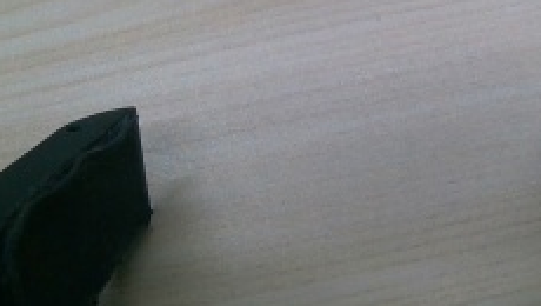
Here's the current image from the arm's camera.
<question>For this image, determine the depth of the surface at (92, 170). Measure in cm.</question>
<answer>About 7.7 cm</answer>
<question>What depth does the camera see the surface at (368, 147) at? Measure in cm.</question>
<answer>About 10.4 cm</answer>
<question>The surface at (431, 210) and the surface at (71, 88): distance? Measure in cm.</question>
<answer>About 8.2 cm</answer>
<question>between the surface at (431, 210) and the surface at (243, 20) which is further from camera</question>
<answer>The surface at (243, 20)</answer>
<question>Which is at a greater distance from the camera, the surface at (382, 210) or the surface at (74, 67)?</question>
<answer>The surface at (74, 67)</answer>
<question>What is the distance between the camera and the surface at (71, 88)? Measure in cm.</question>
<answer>About 11.9 cm</answer>
